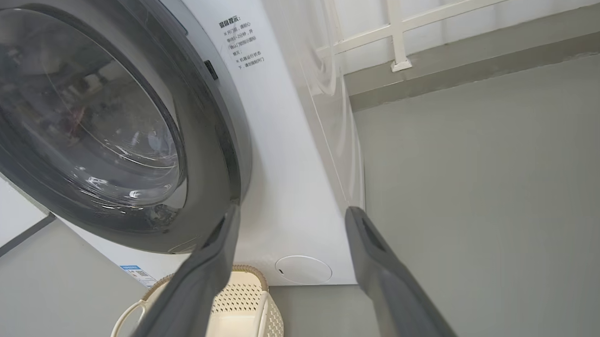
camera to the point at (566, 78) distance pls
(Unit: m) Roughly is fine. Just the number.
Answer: 0.73
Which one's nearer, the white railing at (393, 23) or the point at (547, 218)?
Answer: point at (547, 218)
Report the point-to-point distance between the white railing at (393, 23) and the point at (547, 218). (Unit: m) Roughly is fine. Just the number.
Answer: 0.72
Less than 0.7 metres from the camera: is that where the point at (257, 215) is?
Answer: Yes.
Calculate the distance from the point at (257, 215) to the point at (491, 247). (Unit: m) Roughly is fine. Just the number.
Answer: 0.40
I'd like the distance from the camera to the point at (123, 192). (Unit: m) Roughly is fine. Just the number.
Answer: 0.43
